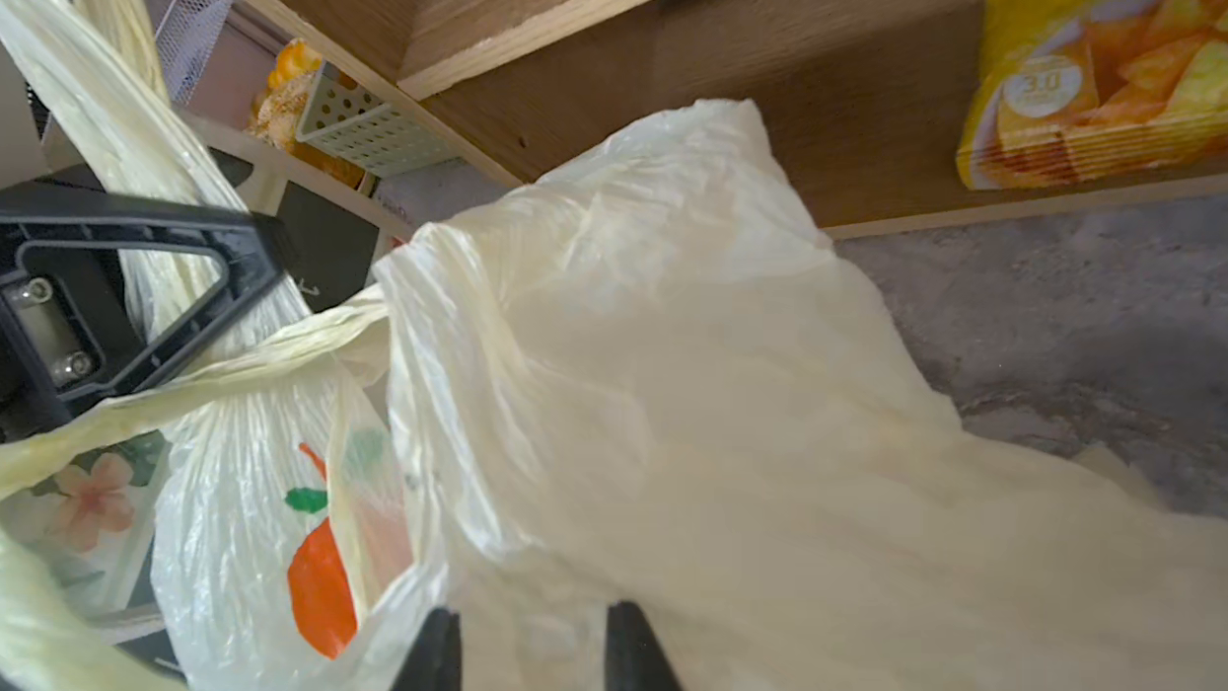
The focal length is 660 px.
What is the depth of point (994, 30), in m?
0.237
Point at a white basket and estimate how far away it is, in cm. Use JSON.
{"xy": [353, 123], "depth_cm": 49.5}
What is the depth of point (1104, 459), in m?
0.200
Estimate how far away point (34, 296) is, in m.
0.172
